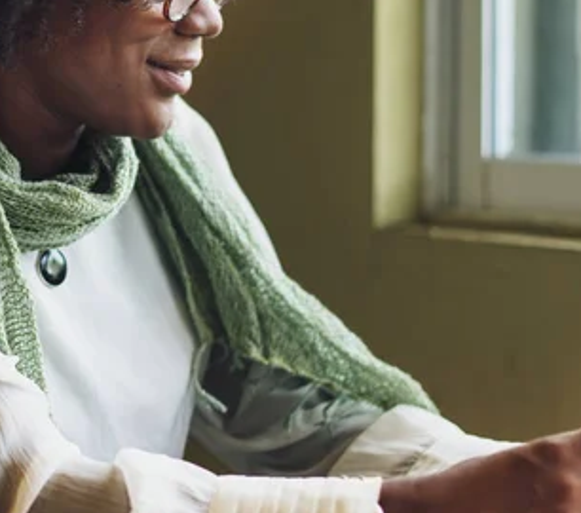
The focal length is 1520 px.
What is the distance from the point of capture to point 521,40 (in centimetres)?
193

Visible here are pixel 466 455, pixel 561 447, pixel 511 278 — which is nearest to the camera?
pixel 561 447

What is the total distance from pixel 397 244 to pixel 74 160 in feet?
1.77

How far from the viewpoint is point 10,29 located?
1344mm

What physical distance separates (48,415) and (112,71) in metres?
0.38

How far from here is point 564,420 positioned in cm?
173

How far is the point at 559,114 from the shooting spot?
1892mm

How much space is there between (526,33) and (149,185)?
59 centimetres

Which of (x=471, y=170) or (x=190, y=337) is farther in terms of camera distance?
(x=471, y=170)

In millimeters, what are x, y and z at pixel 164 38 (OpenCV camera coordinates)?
(-114, -197, 1365)

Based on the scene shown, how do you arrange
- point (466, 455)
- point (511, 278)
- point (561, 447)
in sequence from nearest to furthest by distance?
point (561, 447)
point (466, 455)
point (511, 278)

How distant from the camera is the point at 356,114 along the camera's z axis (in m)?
1.94

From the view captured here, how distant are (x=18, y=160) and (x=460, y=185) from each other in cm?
73

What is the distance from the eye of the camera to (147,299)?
1.57 meters

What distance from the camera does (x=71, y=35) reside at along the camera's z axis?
1.36 m

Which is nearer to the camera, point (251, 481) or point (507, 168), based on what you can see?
point (251, 481)

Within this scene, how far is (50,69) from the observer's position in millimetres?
1389

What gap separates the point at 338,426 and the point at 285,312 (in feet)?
0.42

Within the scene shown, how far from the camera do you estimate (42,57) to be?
1.39 meters

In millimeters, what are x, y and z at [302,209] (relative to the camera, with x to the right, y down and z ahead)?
(17, -62, 2036)

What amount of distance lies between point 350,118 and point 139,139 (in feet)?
1.61

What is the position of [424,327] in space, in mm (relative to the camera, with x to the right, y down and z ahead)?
(164, 87, 1878)

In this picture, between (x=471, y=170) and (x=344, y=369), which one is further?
(x=471, y=170)
